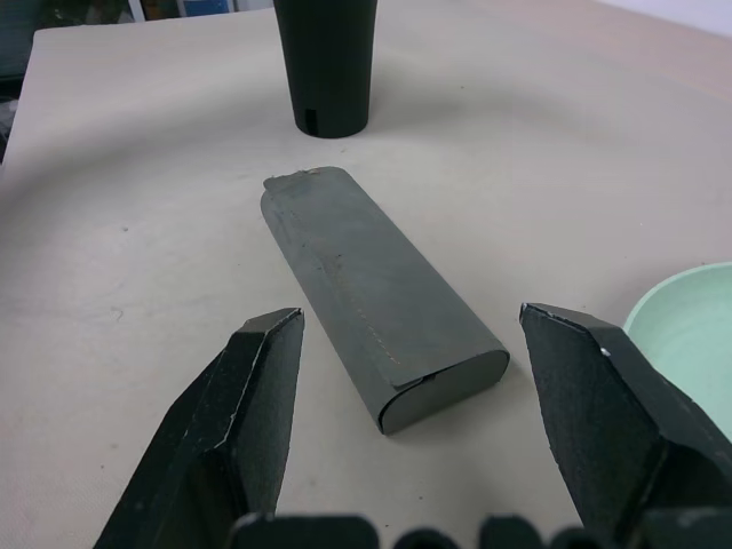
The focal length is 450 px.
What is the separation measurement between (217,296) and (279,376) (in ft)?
0.52

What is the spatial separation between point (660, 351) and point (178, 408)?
7.39 inches

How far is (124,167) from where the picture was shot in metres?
0.32

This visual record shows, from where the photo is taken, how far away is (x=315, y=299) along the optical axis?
7.77 inches

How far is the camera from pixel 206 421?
63 millimetres

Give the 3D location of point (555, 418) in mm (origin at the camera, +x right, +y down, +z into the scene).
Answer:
(37, 28, 86)

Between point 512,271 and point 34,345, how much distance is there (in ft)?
0.77

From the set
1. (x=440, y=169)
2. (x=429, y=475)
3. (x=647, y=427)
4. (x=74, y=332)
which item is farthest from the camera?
(x=440, y=169)

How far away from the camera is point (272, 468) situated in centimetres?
7.7

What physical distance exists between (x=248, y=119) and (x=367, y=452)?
29.3cm

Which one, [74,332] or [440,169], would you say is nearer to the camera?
[74,332]

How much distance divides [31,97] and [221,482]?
1.568 feet

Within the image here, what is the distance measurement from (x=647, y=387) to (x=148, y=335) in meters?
0.20

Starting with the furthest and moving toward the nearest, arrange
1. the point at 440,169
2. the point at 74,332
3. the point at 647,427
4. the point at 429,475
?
the point at 440,169 > the point at 74,332 > the point at 429,475 > the point at 647,427

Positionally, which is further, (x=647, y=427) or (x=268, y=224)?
(x=268, y=224)

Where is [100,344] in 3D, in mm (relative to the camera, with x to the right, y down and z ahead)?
(-119, 33, 205)

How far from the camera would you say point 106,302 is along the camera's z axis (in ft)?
0.73

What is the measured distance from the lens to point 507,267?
0.24m

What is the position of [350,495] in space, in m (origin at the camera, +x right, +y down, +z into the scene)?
(-0.003, 0.076, 0.153)

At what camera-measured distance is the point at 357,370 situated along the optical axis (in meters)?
0.16

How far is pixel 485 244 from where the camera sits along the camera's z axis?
0.25m

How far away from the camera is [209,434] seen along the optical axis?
6.1 centimetres

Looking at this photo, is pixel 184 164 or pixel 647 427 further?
pixel 184 164
